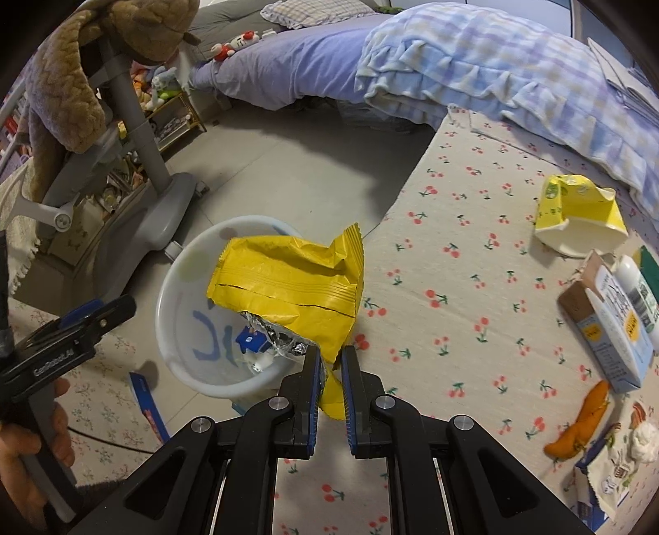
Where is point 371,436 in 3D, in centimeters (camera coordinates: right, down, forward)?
(1.2, 4.3, 6.6)

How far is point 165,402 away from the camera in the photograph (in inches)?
20.23

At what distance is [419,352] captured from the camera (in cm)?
16.2

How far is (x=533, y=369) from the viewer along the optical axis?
0.134 metres

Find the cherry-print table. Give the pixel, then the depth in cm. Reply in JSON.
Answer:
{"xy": [453, 205], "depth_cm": 20.5}

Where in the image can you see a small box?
(609, 329)

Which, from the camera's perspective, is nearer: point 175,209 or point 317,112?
point 175,209

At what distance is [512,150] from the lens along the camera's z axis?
0.222 meters

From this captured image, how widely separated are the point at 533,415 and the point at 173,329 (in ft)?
1.127

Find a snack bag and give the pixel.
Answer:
(613, 473)

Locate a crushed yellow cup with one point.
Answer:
(577, 214)

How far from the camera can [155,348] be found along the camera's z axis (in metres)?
0.590

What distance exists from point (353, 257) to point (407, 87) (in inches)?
14.85

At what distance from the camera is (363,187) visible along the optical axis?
65.8cm

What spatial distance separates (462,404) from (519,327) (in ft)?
0.235

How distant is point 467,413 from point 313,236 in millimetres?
548

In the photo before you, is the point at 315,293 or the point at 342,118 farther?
the point at 342,118

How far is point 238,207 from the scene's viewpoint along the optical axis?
0.742m

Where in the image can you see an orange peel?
[581, 428]

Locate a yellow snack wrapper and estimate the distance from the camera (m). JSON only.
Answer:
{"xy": [288, 280], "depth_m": 0.139}

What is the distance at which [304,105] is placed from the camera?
93.3 cm

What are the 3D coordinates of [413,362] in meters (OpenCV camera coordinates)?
(0.055, 0.049, 0.160)

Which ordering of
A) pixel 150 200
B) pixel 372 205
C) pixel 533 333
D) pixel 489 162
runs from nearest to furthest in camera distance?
pixel 533 333 < pixel 489 162 < pixel 372 205 < pixel 150 200
